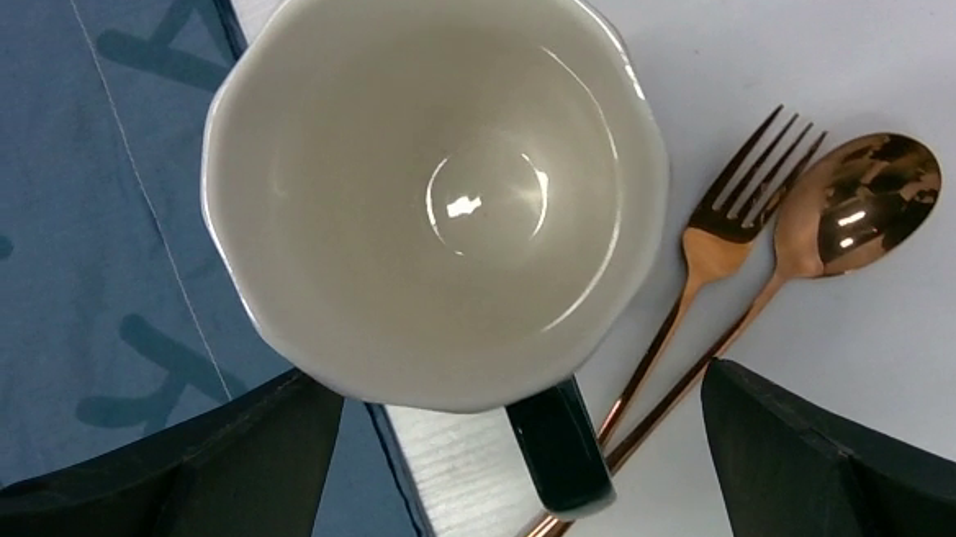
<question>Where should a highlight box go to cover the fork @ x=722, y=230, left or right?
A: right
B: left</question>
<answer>A</answer>
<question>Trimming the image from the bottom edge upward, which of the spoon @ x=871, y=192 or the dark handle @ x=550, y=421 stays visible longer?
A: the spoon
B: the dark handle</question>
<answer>A</answer>
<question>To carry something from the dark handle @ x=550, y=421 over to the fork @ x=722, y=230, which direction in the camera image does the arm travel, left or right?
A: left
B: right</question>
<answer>B</answer>
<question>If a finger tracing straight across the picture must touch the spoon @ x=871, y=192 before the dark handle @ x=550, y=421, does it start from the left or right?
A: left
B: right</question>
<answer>B</answer>
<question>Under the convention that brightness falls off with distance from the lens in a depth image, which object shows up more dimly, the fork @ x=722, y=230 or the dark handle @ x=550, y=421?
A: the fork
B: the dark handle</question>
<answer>A</answer>
